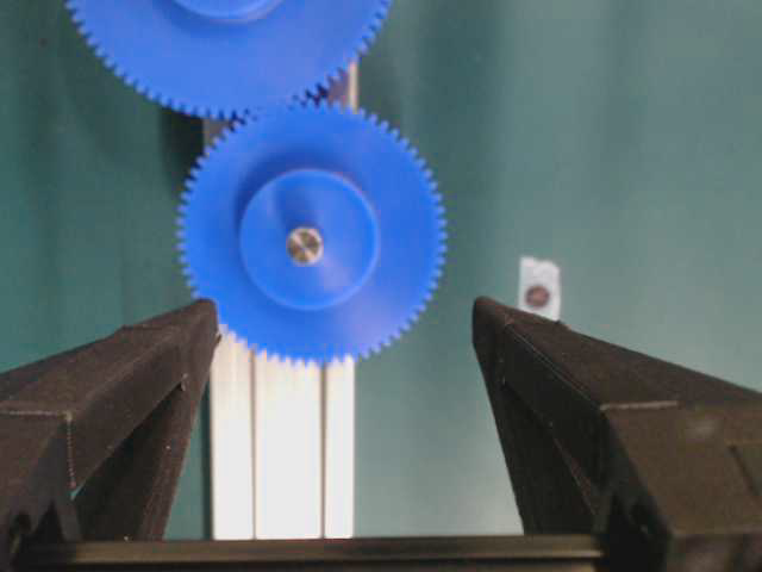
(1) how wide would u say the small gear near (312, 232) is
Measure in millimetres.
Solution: Maybe 100 millimetres.
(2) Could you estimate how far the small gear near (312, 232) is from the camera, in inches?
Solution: About 10.1 inches from the camera.
